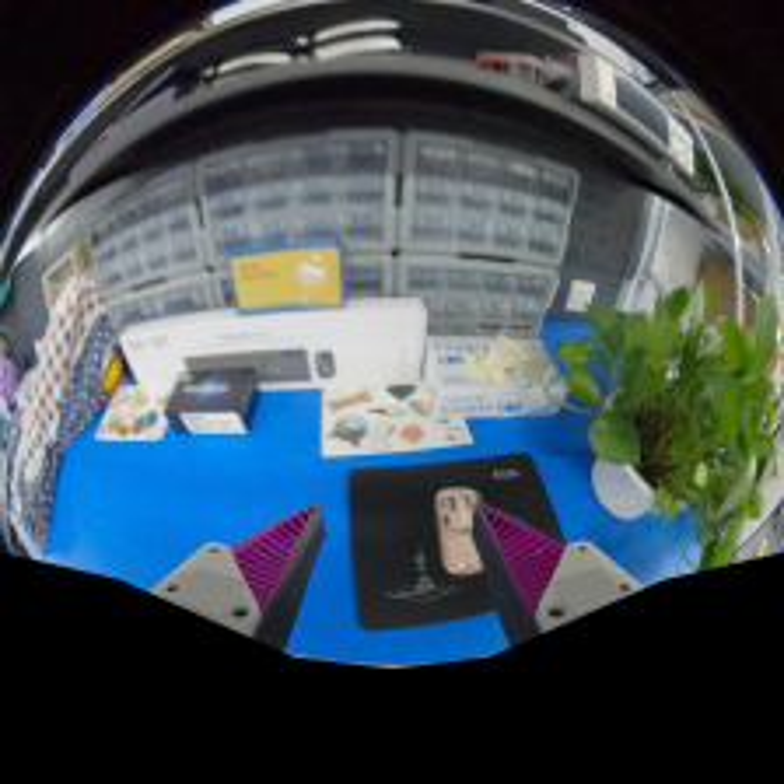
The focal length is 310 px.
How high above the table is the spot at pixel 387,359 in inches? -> ~2.2 in
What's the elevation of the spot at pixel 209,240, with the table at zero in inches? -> ~9.8 in
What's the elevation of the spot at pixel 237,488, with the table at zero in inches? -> ~0.0 in
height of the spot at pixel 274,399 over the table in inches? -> ~0.0 in
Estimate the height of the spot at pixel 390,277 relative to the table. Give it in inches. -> ~6.4 in
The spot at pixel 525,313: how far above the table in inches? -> ~3.9 in
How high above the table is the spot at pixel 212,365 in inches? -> ~2.4 in
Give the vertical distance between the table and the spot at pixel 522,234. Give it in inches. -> ~9.8 in
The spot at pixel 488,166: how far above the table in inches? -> ~13.7 in
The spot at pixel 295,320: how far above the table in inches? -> ~5.2 in
